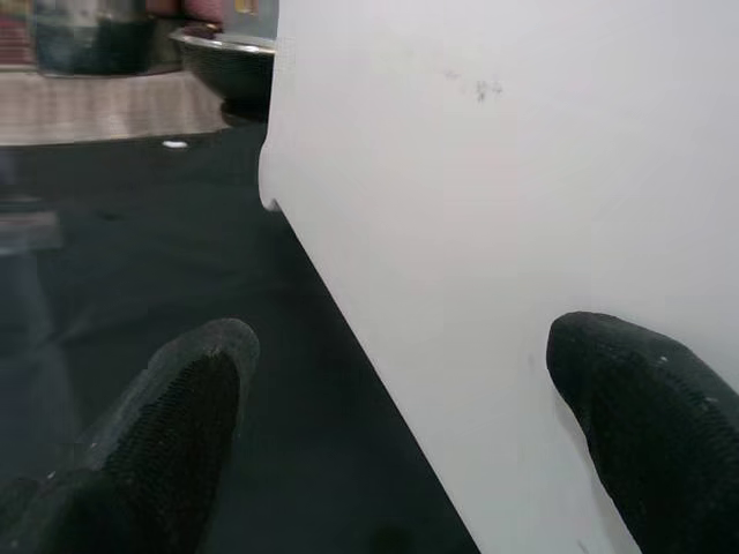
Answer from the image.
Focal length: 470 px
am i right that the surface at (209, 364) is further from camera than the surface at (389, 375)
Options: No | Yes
No

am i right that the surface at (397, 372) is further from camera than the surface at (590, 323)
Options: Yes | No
Yes

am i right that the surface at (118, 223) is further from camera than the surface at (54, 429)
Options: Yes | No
Yes

